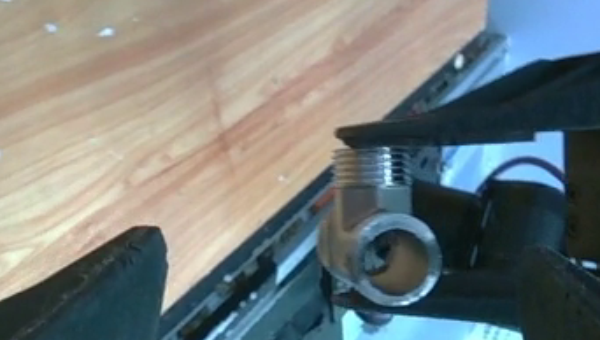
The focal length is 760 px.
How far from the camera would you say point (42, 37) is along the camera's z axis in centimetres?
25.5

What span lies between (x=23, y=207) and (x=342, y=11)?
0.780 feet

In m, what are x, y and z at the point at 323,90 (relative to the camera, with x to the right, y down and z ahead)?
(0.014, -0.047, 0.444)

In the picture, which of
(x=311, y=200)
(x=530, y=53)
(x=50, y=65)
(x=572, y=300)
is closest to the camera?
(x=572, y=300)

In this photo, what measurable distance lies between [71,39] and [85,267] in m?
0.165

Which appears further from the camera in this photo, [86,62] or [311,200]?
[311,200]

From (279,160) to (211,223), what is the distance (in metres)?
0.063

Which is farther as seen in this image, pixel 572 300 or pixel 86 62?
pixel 86 62

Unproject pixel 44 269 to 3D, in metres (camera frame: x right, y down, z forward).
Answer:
(-0.093, 0.036, 0.282)

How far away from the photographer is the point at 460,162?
2.345 feet

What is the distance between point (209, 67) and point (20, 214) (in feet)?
0.369

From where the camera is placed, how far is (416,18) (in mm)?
546

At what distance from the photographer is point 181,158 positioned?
338 millimetres

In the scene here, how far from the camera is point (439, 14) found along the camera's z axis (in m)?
0.591

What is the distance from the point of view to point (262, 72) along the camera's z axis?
38.1 cm

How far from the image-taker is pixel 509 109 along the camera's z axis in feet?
0.566

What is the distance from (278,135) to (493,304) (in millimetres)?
247

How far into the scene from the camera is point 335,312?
521 millimetres

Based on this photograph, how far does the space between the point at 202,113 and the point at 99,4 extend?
83 millimetres

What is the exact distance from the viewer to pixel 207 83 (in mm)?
343

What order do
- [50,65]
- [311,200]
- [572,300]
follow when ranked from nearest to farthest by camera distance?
[572,300] → [50,65] → [311,200]

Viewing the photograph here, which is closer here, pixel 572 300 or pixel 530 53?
pixel 572 300

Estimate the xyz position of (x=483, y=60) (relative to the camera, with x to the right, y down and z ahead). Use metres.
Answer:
(0.181, -0.108, 0.736)
